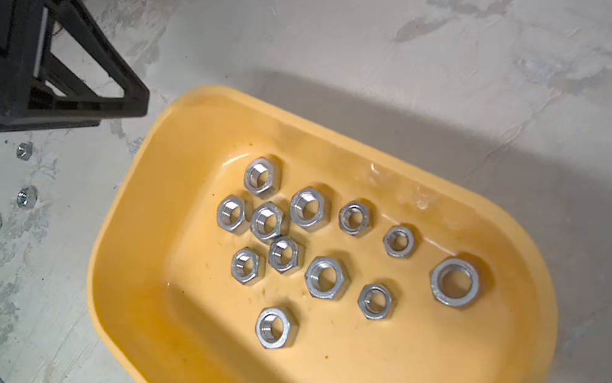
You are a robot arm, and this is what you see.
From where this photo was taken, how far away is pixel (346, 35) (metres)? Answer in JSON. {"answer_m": 0.308}
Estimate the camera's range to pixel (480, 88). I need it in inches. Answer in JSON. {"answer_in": 10.1}
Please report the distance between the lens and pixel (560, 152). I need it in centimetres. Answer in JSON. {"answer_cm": 23.0}
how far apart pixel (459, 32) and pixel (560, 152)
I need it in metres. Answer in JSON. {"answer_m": 0.092}
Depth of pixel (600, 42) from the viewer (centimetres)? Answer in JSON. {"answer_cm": 23.8}
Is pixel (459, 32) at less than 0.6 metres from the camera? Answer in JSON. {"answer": true}
